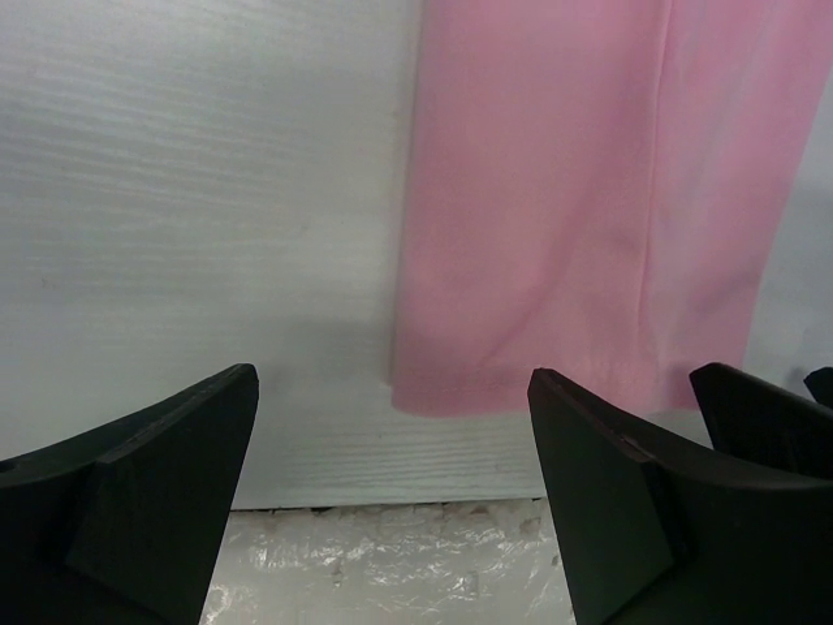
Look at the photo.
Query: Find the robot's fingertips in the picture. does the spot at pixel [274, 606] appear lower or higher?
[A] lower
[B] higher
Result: [A] lower
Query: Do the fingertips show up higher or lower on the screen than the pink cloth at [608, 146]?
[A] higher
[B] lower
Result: [B] lower
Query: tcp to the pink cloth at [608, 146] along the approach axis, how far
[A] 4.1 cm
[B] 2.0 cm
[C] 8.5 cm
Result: [C] 8.5 cm
